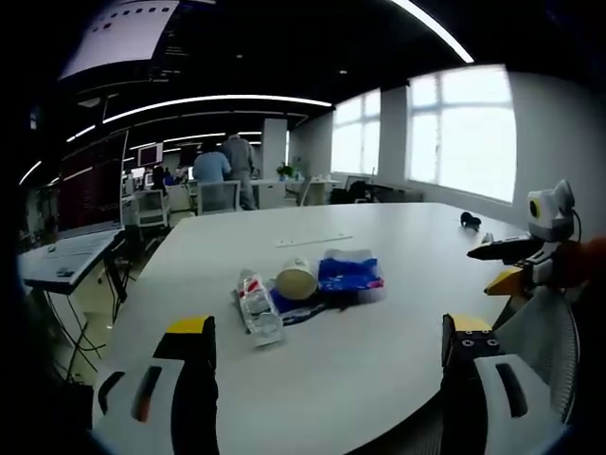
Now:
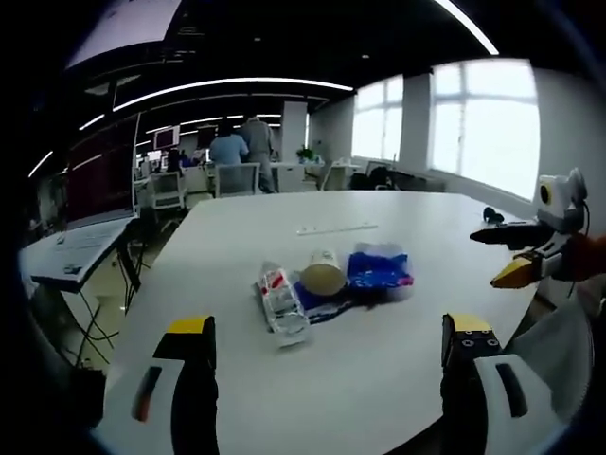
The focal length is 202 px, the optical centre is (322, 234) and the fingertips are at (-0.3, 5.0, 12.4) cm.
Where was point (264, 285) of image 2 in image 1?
[241, 290]
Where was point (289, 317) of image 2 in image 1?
[264, 317]
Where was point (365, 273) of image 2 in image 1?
[336, 277]
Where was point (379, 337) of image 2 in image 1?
[351, 336]
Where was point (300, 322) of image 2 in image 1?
[274, 322]
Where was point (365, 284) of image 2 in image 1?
[335, 288]
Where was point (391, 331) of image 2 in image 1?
[363, 330]
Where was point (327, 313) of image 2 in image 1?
[300, 315]
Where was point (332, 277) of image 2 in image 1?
[304, 282]
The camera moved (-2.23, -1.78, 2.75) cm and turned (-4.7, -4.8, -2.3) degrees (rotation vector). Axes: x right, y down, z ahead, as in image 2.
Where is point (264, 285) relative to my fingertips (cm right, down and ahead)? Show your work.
Match in image 1: (241, 290)
Lens distortion: too large to triangulate
Depth: about 30.9 cm
Right of the camera: about -9.4 cm
Down from the camera: about 8.2 cm
Offset = (right, down, depth) - fingertips = (-9.4, 8.2, 30.9) - (-0.3, 5.0, 12.4) = (-9.1, 3.2, 18.5) cm
Between the fingers? no
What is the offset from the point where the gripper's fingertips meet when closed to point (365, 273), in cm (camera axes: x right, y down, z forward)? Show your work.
Match in image 1: (336, 277)
Lens distortion: too large to triangulate
Depth: about 37.1 cm
Right of the camera: about 8.2 cm
Down from the camera: about 7.3 cm
Offset = (right, down, depth) - fingertips = (8.2, 7.3, 37.1) - (-0.3, 5.0, 12.4) = (8.5, 2.3, 24.7) cm
Between the fingers? no
